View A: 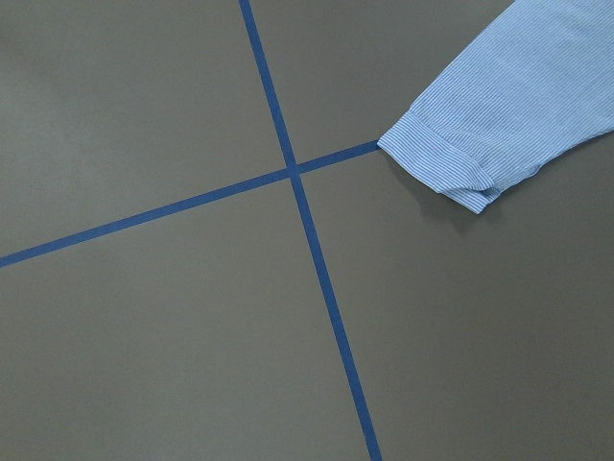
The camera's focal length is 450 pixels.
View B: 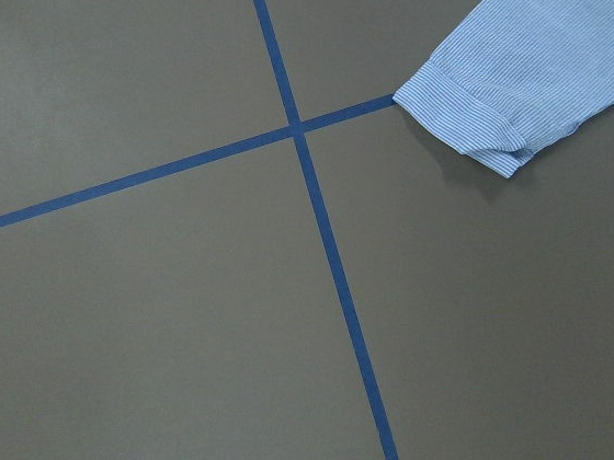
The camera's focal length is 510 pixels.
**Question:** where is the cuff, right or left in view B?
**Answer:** Right

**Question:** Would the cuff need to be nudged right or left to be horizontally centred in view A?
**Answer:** Left

